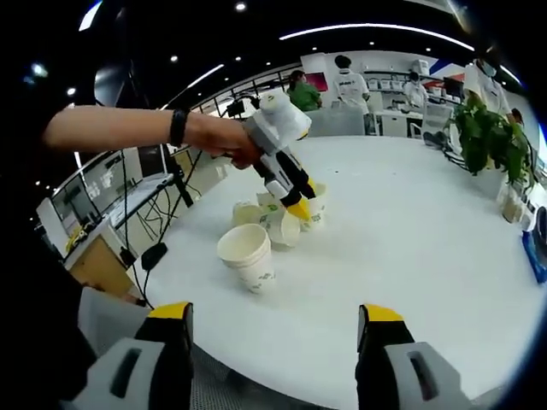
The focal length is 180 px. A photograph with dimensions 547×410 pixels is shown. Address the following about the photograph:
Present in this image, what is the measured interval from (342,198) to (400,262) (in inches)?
9.34

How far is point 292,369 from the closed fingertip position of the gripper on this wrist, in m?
0.141

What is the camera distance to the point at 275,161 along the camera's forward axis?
25.3cm

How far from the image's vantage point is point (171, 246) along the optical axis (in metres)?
0.467

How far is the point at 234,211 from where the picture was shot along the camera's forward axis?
385 millimetres

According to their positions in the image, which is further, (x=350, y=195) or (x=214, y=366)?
(x=350, y=195)

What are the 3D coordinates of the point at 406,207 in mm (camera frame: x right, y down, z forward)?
(313, -27, 346)

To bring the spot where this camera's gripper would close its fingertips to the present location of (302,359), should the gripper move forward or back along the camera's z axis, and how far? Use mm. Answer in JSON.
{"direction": "forward", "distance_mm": 50}

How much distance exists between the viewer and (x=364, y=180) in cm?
49.0

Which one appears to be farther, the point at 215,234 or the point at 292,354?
the point at 215,234

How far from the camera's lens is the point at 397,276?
23.0 centimetres

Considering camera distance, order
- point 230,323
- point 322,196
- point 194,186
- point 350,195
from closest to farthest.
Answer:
1. point 230,323
2. point 322,196
3. point 350,195
4. point 194,186

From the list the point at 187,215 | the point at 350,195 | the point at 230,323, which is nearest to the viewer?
the point at 230,323

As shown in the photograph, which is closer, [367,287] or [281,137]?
[281,137]

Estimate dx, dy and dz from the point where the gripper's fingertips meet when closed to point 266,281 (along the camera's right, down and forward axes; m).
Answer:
(-0.025, 0.037, 0.130)

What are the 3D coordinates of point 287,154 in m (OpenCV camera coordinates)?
(0.021, -0.109, 0.286)

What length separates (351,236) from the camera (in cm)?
33.1

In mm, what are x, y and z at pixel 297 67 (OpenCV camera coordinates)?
(659, -4430, 3781)

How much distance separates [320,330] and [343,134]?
3.587 ft

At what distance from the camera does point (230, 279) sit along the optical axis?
1.054 ft

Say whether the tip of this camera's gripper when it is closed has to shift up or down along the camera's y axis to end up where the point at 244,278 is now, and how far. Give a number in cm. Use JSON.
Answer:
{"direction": "down", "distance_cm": 3.1}

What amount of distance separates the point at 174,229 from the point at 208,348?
0.447 m

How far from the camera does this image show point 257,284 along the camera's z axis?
0.844ft

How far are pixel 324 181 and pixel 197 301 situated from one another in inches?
18.76

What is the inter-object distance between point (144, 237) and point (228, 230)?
2.178m

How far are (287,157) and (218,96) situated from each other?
6343mm

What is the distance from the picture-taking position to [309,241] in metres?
0.352
